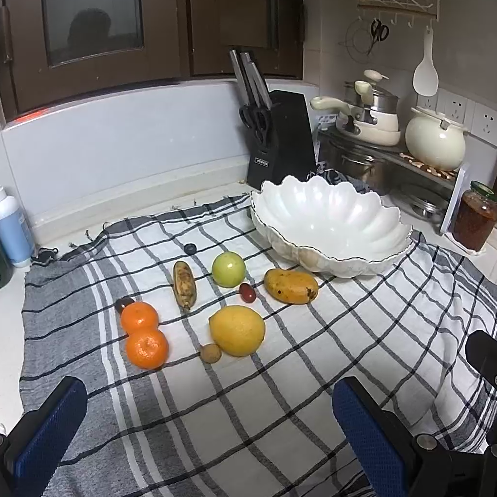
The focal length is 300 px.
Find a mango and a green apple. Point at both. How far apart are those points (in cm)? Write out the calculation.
Mango: at (291, 285), depth ≈ 37.6 cm
Green apple: at (228, 268), depth ≈ 40.3 cm
Gap in the image plane ≈ 8.4 cm
Depth gap = 40.3 - 37.6 = 2.7 cm
Total distance = √(gap in the image plane² + depth gap²) = √(8.4² + 2.7²) = 8.8 cm
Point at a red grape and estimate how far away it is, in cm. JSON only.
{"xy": [247, 293], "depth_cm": 39.7}
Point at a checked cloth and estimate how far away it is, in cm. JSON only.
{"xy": [262, 401], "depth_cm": 29.5}
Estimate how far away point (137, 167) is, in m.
0.57
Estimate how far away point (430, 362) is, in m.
0.30
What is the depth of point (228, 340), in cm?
31.4
